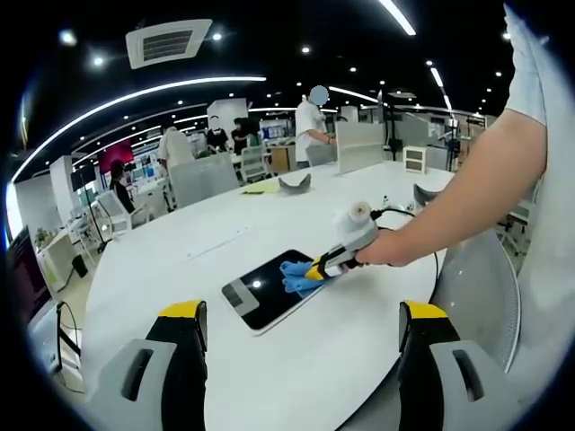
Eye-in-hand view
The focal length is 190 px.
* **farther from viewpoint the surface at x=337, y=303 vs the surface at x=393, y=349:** surface at x=337, y=303
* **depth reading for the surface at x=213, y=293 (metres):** 0.399
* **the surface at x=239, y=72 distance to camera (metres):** 3.486
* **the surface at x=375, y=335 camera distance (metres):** 0.272
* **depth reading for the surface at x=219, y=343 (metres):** 0.277
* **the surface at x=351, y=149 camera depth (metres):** 1.288
